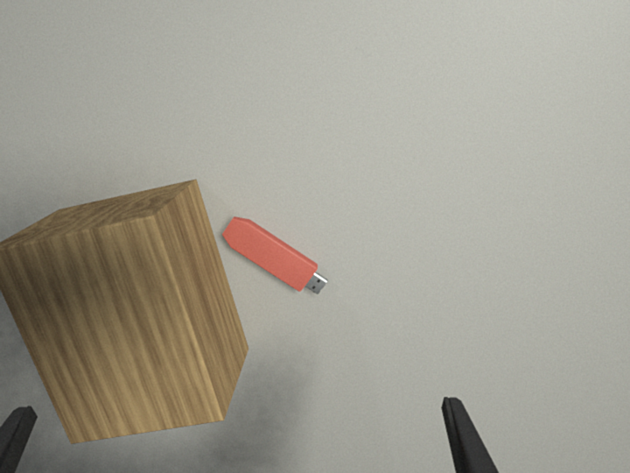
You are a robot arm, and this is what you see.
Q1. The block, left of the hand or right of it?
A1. Left

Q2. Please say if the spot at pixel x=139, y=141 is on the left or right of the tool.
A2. Left

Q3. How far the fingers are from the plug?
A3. 4.1 in

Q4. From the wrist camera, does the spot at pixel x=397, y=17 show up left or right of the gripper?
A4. Right

